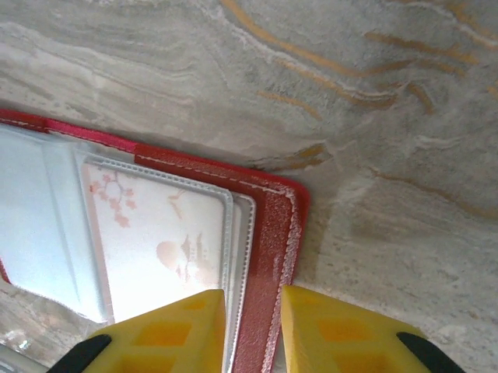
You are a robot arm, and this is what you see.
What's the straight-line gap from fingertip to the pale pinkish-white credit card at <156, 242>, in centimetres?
It's 4.1 centimetres.
